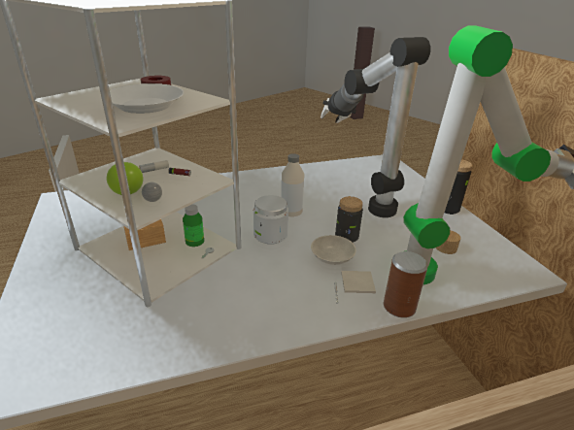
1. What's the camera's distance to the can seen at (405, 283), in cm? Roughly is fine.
~77 centimeters
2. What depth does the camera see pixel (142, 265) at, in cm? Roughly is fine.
~77 centimeters
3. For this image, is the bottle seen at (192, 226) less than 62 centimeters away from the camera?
no
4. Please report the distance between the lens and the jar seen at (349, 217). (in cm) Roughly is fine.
~99 centimeters
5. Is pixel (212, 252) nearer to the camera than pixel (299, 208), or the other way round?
pixel (212, 252)
